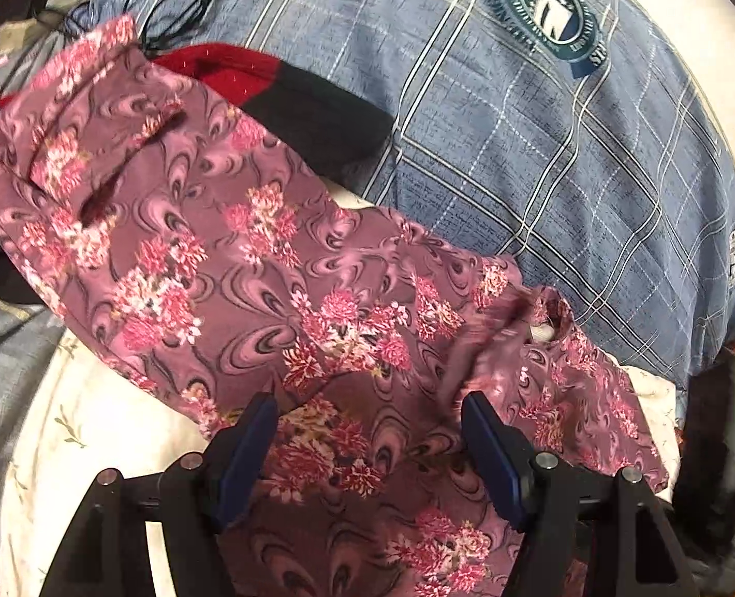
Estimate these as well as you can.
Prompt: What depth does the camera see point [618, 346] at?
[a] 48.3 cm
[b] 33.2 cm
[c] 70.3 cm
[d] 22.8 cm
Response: b

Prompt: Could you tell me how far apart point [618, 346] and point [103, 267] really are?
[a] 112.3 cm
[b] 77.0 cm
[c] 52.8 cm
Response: c

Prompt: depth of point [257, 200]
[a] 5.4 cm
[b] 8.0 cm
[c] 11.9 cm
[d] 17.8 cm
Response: d

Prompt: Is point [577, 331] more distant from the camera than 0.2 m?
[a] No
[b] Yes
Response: b

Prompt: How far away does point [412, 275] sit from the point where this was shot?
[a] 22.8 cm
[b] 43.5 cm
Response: a

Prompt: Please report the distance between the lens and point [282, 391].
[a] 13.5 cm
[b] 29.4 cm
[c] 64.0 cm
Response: a

